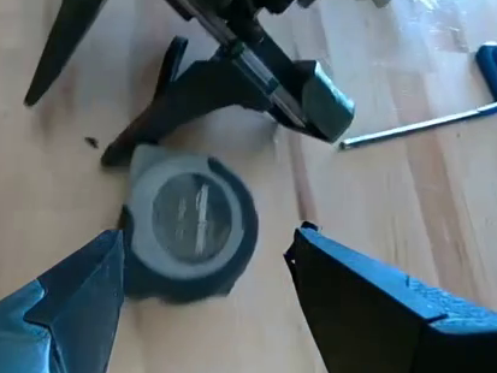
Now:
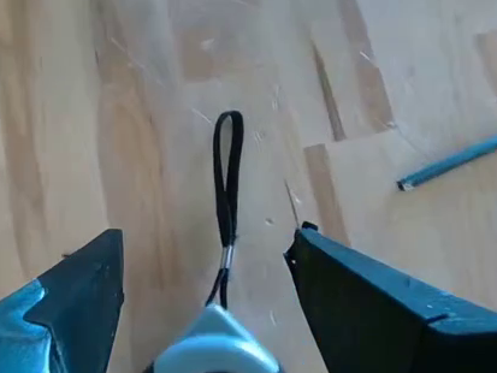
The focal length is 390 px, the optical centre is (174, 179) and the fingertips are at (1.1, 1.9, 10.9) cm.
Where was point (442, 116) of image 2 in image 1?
[367, 111]
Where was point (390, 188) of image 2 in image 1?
[336, 146]
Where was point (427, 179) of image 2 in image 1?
[360, 143]
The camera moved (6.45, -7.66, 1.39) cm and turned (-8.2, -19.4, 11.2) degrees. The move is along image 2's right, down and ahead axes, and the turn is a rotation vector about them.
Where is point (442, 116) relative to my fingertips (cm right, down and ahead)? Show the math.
Same point in image 1: (367, 111)
Lens distortion: small
Corrected for the turn = (367, 111) rotated by (8.2, 19.4, -11.2) degrees = (559, -42)
Disparity in y = -42 - 116 = -158 px
Pixels from centre = -42 - 179 = -221 px
Depth = (focal length * move down - pixels from centre * move ahead) / disparity = (390 * (-7.66) - (-221) * 1.39) / (-158) = (-2987.4 - (-307.19)) / (-158) = -2680.21 / (-158) = 17.0 cm
Right of the camera = (x - centre x) * depth / focal length = (442 - 174) * 17.0 / 390 = 11.7 cm
Down from the camera = (y - centre y) * depth / focal length = (116 - 179) * 17.0 / 390 = -2.7 cm
From the fingertips = (right, down, depth) - fingertips = (11.7, -2.7, 17.0) - (1.1, 1.9, 10.9) = (10.6, -4.6, 6.1) cm
Between the fingers? no
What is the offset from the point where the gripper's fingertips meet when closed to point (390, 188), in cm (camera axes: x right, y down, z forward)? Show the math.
Same point in image 1: (336, 146)
Lens distortion: small
Corrected for the turn = (336, 146) rotated by (8.2, 19.4, -11.2) degrees = (514, 18)
Disparity in y = 18 - 188 = -170 px
Pixels from centre = 18 - 179 = -161 px
Depth = (focal length * move down - pixels from centre * move ahead) / disparity = (390 * (-7.66) - (-161) * 1.39) / (-170) = (-2987.4 - (-223.79)) / (-170) = -2763.61 / (-170) = 16.3 cm
Right of the camera = (x - centre x) * depth / focal length = (390 - 174) * 16.3 / 390 = 9.0 cm
Down from the camera = (y - centre y) * depth / focal length = (188 - 179) * 16.3 / 390 = 0.4 cm
From the fingertips = (right, down, depth) - fingertips = (9.0, 0.4, 16.3) - (1.1, 1.9, 10.9) = (7.9, -1.5, 5.4) cm
Between the fingers? no
